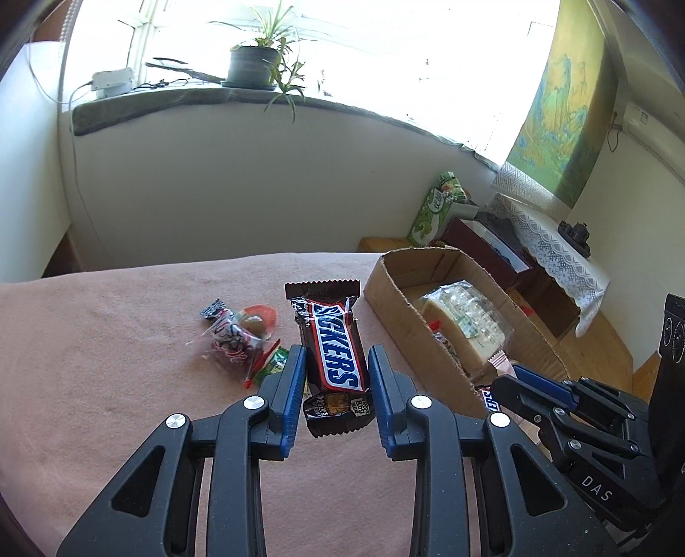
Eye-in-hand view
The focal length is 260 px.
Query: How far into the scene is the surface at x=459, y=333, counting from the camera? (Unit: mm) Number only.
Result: 267
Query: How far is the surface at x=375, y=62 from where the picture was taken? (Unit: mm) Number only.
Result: 1056
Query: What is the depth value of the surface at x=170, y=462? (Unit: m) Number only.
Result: 0.047
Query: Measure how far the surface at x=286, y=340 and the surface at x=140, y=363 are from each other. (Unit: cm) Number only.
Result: 14.6
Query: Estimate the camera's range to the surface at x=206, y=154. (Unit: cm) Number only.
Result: 51.1
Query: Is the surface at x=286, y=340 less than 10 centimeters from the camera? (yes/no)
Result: No.
